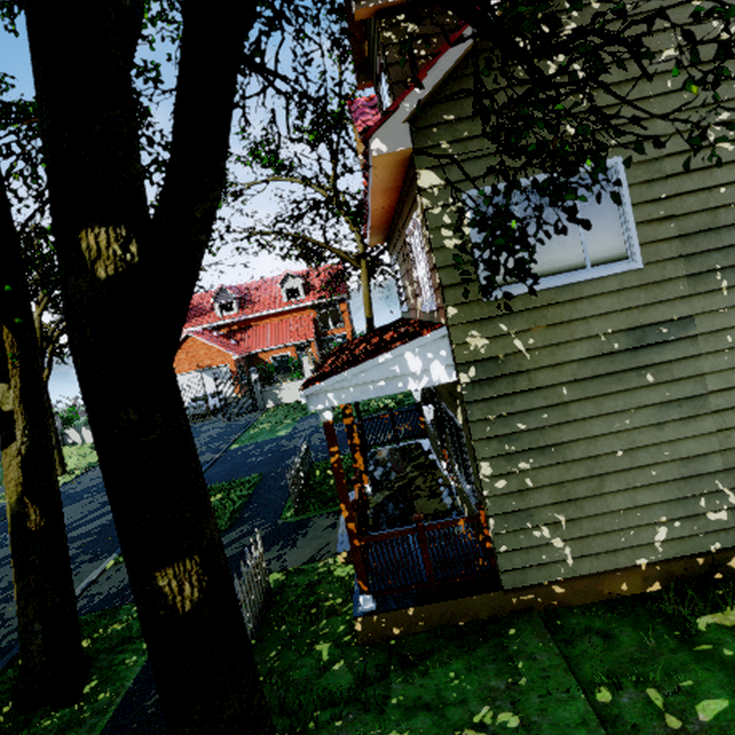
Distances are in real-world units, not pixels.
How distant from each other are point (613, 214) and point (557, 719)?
5602mm

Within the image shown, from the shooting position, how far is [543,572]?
22.7 feet

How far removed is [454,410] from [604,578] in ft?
9.29

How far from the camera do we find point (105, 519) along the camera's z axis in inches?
620

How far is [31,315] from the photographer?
25.6 feet

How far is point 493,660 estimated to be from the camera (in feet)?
20.5

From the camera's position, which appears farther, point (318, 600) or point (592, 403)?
point (318, 600)

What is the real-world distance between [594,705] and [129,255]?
601 centimetres

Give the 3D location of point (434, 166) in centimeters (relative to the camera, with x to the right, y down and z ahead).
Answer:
(83, -255, 634)

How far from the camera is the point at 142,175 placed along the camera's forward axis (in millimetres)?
2106

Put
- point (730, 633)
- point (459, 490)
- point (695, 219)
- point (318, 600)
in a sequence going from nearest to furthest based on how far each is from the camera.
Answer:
point (730, 633)
point (695, 219)
point (318, 600)
point (459, 490)

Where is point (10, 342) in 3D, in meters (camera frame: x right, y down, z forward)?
(-5.36, -0.39, 7.49)

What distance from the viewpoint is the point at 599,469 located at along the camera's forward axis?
22.2 ft

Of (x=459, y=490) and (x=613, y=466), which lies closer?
(x=613, y=466)

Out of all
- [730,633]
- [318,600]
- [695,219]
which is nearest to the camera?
[730,633]

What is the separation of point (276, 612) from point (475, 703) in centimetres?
374

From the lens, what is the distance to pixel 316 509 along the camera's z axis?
12290 millimetres

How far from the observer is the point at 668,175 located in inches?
251

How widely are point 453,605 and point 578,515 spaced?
1998 mm

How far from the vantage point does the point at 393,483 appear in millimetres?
11724

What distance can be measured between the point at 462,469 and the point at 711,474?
3.38 m

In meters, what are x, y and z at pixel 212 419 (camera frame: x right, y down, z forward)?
(-9.61, 3.13, 31.62)
